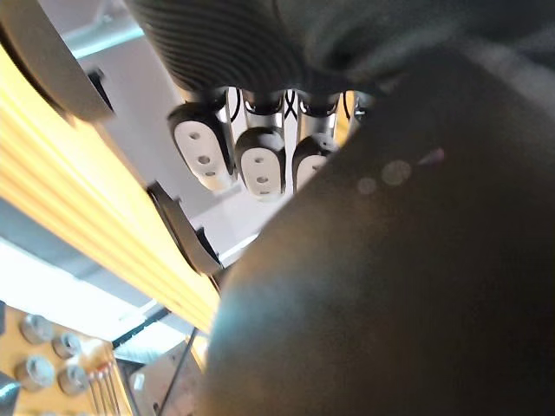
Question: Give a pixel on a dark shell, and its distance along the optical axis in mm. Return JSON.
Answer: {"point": [389, 287], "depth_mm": 48}

